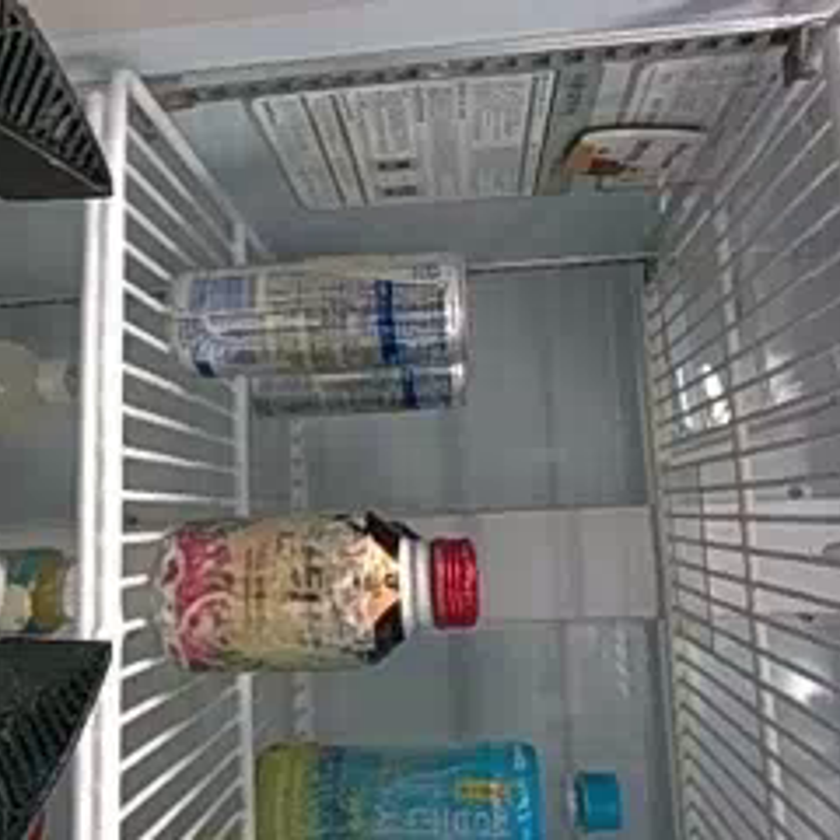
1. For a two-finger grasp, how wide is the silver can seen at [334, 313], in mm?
50 mm
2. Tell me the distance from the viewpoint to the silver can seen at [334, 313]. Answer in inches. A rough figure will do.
13 in
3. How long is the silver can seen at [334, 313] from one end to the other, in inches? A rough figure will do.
5 in
